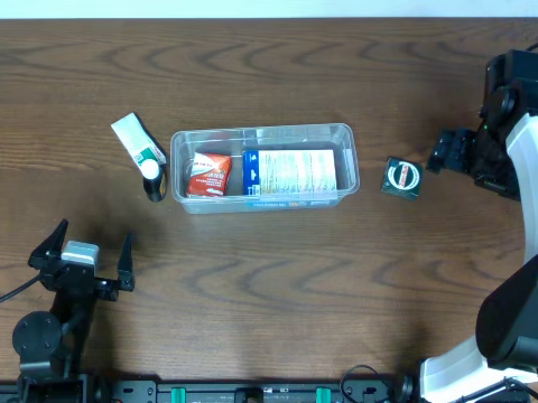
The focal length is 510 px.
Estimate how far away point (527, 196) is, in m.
0.515
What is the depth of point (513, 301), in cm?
45.7
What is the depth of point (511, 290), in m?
0.464
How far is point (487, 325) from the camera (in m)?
0.499
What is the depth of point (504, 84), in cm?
61.5
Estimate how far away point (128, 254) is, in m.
0.721
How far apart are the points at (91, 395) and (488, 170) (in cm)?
60.5
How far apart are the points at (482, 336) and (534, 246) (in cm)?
10.1
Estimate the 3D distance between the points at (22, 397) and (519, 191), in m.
0.718
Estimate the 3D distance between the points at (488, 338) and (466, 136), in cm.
34.5
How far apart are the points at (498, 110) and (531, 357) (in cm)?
26.4
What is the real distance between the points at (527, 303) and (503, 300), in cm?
3.9
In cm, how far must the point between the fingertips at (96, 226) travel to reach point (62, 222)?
5.0
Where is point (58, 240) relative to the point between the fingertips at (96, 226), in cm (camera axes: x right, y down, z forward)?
-5.4, 1.9, -0.7
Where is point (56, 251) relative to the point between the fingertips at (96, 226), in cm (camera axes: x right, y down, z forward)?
-5.7, 3.6, -0.8
